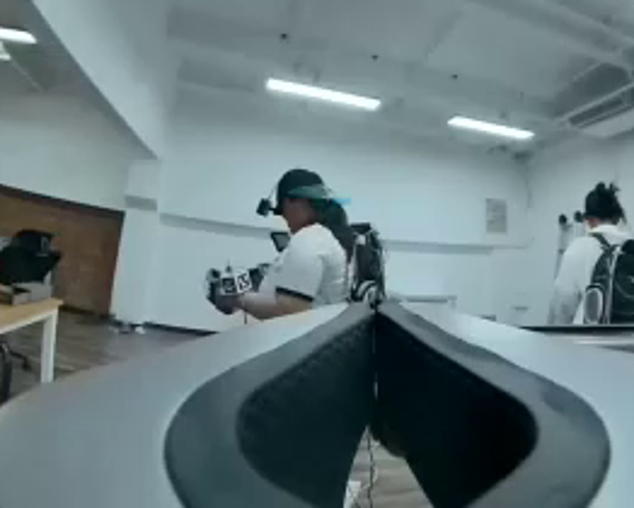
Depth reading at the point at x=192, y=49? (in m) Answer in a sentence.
That's 3.47 meters.

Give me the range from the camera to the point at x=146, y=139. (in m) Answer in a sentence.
Its depth is about 3.63 meters.

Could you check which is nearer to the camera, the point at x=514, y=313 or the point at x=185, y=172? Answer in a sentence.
That's the point at x=185, y=172.

